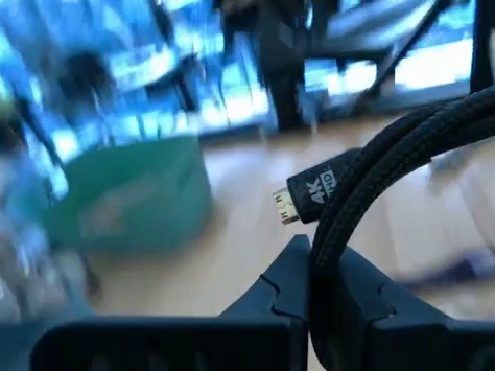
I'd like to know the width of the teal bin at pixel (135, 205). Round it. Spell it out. Twenty-seven centimetres
